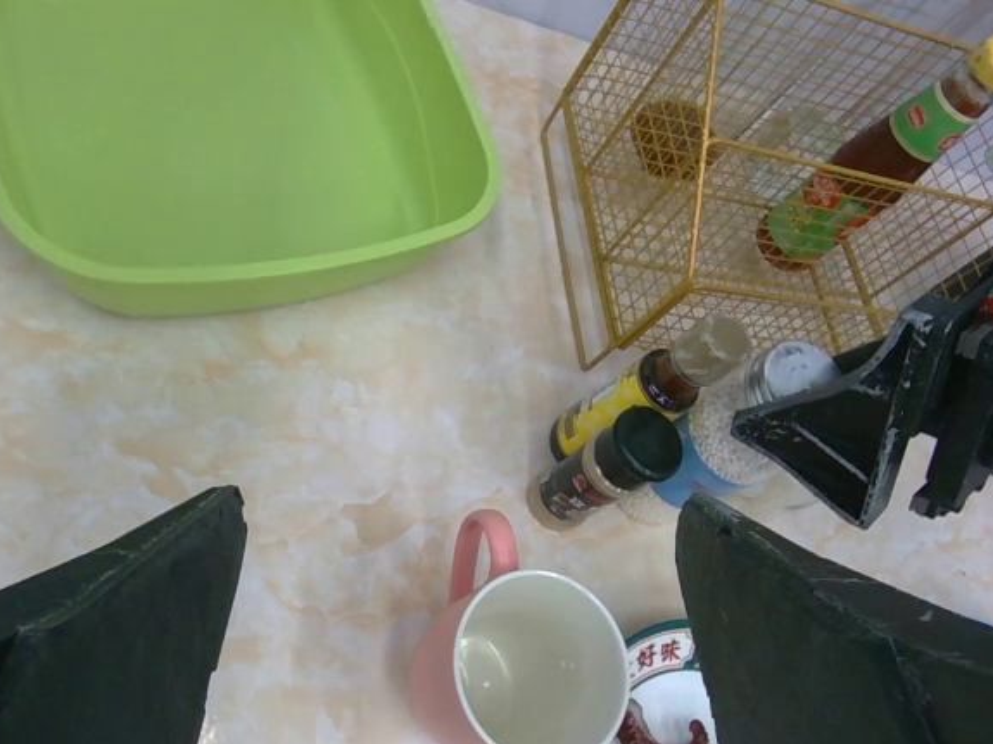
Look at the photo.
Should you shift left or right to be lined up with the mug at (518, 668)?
Right.
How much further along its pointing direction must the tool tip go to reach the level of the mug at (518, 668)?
0.067 metres.
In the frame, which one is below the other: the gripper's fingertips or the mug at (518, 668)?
The mug at (518, 668).
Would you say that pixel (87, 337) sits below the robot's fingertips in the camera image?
No.
